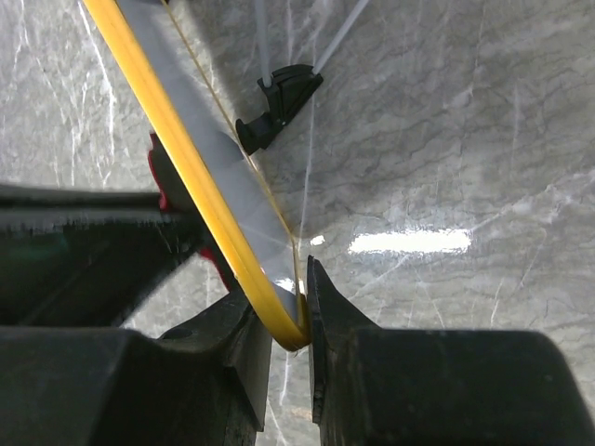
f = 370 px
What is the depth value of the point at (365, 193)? 24.3 centimetres
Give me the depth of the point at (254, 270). 8.5 centimetres
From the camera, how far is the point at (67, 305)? 12.4 centimetres
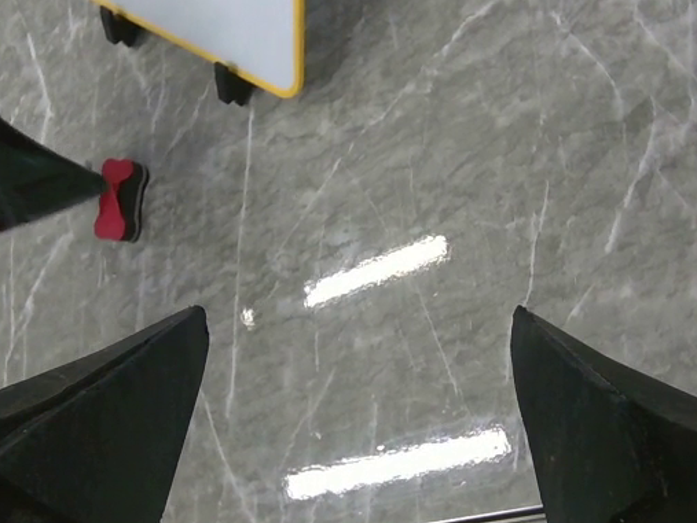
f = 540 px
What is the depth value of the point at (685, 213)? 30.2 centimetres
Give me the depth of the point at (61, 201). 39.0 centimetres
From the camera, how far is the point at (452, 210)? 36.4 centimetres
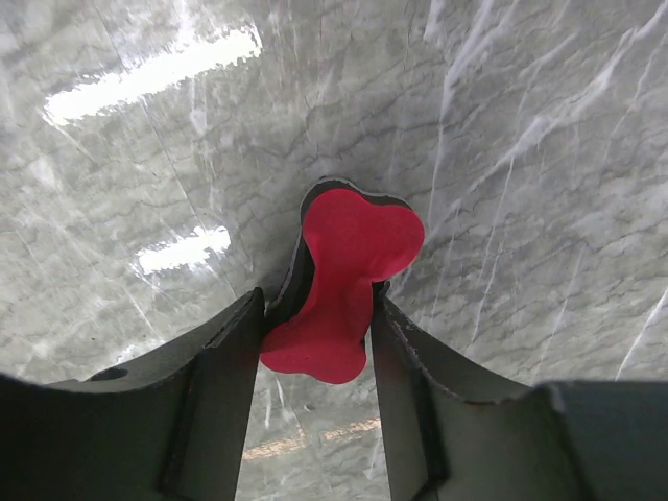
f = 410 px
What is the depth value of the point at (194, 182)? 13.4 centimetres
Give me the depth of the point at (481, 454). 4.7 centimetres
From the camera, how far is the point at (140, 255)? 14.5 centimetres
